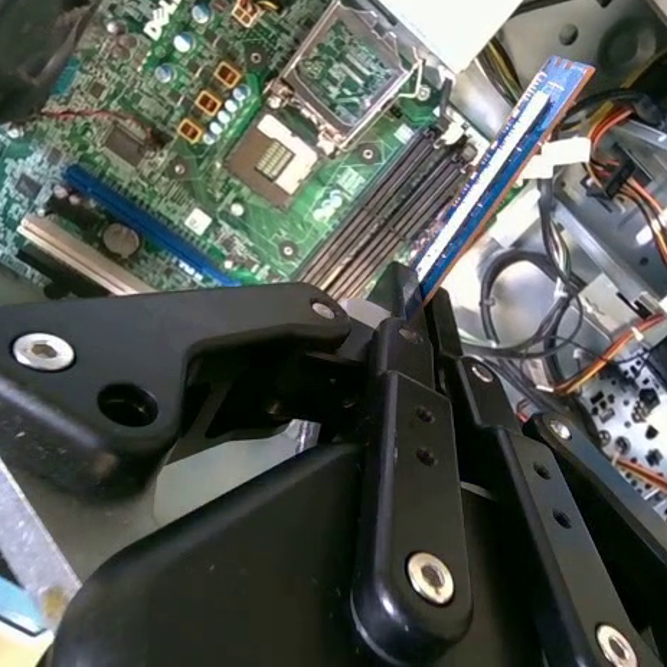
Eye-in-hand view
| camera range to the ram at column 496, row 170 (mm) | 147 |
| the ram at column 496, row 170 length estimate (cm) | 6.6 |
